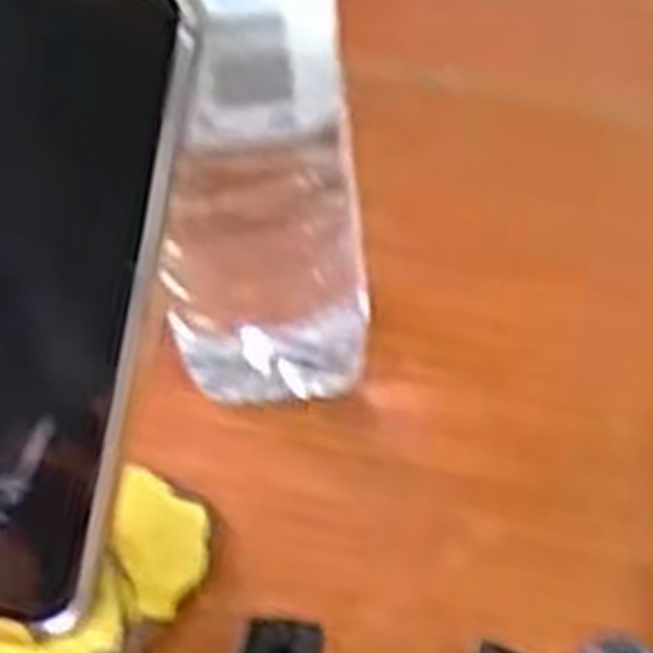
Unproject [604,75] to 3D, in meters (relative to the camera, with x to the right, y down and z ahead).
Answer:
(0.111, -0.100, 0.663)

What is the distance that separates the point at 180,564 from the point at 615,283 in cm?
18.5

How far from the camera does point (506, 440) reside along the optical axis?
51.0cm

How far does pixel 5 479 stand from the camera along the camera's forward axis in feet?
1.739

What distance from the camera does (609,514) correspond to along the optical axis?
1.591 feet

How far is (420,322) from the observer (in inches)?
21.79

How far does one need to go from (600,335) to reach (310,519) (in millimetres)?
121

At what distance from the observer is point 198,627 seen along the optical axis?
1.527 ft

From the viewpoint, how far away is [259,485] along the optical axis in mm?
505

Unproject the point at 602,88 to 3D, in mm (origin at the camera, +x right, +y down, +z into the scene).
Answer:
(109, -94, 658)

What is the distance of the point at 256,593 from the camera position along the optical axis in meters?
0.474

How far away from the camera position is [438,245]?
58.4cm

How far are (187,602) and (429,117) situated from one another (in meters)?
0.246

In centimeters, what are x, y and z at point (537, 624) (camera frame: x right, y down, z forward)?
(5.9, 8.3, 45.9)

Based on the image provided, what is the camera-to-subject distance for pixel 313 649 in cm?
43.9
